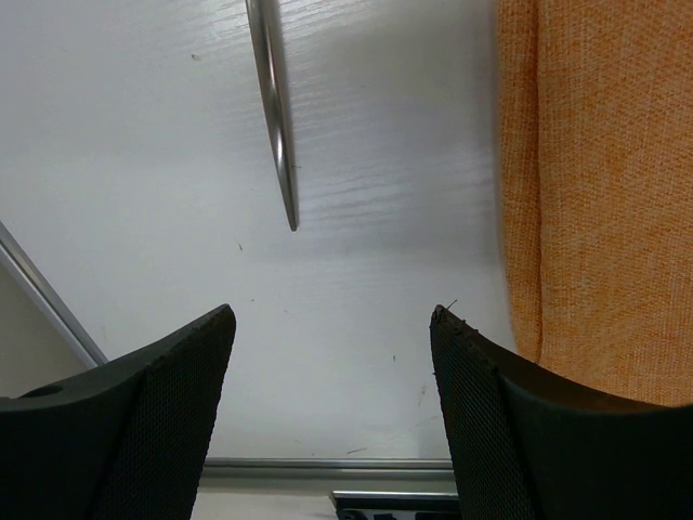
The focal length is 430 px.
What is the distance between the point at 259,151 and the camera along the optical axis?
0.19 metres

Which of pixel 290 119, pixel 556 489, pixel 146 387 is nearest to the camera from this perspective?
pixel 556 489

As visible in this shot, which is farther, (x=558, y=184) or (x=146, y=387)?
(x=558, y=184)

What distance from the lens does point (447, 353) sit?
12.2 cm

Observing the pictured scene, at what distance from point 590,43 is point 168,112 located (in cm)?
16.0

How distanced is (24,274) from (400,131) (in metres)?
0.25

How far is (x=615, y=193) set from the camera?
0.526 ft

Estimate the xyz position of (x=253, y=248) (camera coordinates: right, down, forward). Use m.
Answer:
(-0.048, -0.008, 0.219)

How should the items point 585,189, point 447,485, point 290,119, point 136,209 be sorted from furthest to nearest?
1. point 447,485
2. point 136,209
3. point 290,119
4. point 585,189

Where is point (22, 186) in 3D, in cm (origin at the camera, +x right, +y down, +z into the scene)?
(-16.6, -3.9, 21.5)

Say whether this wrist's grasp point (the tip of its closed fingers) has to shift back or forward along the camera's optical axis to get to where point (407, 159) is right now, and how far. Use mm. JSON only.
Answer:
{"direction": "forward", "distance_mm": 31}

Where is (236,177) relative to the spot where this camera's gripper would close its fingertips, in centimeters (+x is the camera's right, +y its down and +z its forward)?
(-4.5, -5.7, 4.6)

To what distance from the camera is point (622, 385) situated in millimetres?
220

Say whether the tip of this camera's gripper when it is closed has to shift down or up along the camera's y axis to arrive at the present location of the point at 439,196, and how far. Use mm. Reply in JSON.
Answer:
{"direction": "up", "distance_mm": 46}

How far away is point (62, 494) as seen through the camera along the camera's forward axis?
6.4cm

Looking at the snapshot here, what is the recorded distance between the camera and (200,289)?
24.2 cm

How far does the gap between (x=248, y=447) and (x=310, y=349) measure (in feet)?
0.45

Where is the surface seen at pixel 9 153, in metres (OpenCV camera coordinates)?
(-0.164, -0.054, 0.204)

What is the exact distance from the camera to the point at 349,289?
227mm

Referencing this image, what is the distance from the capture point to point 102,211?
21.8cm

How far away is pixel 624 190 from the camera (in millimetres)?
160

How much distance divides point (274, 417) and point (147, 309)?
0.12m

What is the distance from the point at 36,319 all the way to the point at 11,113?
0.563 feet

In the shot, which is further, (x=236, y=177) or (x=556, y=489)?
(x=236, y=177)

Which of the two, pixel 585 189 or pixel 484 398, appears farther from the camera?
pixel 585 189

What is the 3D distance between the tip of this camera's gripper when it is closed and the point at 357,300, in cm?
8.3

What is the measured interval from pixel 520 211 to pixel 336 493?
0.29 metres
